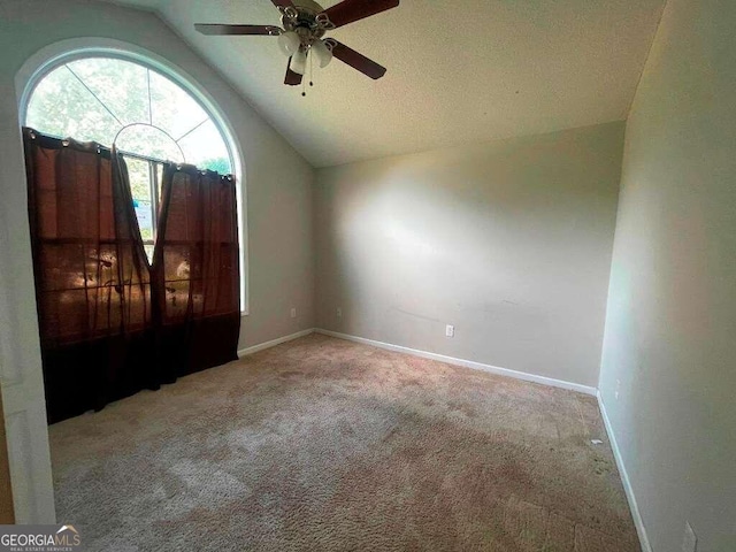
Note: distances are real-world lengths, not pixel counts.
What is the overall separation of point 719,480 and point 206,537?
1871 millimetres

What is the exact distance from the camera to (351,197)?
398 centimetres

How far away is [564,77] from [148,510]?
370 centimetres

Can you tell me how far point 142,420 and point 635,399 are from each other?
3.22 meters

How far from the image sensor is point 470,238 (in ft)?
10.5

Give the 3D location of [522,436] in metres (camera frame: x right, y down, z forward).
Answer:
(1.09, 1.13, 2.08)

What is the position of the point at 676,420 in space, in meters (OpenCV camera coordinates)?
(1.16, 0.54, 1.11)

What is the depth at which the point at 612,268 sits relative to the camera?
2.53 metres

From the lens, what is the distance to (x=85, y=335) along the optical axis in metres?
2.28

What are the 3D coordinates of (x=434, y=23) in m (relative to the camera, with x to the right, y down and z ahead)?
(0.45, -1.70, 1.99)

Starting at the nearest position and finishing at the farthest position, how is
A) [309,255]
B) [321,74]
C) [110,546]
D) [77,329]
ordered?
[110,546]
[77,329]
[321,74]
[309,255]

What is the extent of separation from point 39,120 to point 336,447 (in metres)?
3.08

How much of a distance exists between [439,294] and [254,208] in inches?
94.3

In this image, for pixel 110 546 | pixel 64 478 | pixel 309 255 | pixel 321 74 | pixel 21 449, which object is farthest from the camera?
pixel 309 255

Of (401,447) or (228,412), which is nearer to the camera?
(401,447)

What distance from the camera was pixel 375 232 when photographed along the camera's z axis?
3.83 metres

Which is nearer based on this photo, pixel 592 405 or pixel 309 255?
pixel 592 405

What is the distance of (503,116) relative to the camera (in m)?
2.67

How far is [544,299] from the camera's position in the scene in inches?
113

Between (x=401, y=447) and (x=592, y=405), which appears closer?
(x=401, y=447)

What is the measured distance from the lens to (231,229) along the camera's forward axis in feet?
10.6

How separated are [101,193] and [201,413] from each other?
1891 millimetres

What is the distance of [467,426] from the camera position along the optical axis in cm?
219
